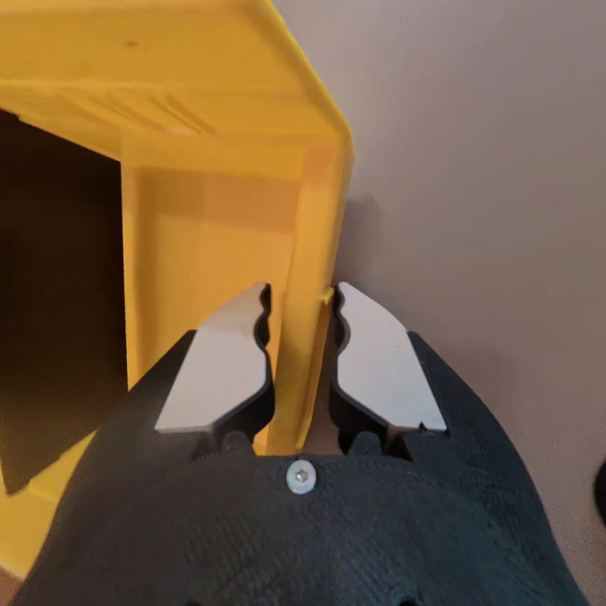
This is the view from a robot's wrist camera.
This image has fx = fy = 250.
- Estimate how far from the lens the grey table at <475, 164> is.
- About 12.4 centimetres.
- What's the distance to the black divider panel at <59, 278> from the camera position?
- About 14.4 centimetres.
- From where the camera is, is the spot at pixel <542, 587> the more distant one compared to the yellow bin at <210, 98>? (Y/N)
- N.
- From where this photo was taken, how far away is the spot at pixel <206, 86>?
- About 7.3 centimetres.
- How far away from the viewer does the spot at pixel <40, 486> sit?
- About 15.2 centimetres.
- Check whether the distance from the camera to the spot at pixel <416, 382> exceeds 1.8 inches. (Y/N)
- Y.
